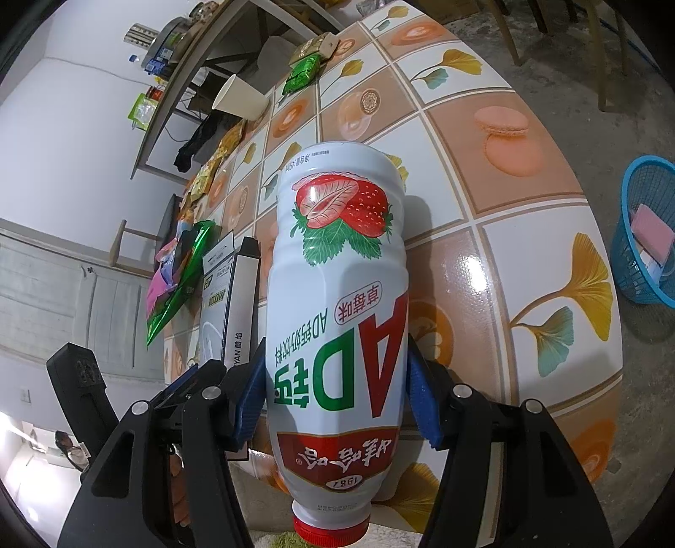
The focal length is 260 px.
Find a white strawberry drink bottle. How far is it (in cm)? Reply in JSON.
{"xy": [337, 274], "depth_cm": 9.0}
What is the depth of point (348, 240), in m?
0.094
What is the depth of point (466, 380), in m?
0.099
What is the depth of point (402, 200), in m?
0.119
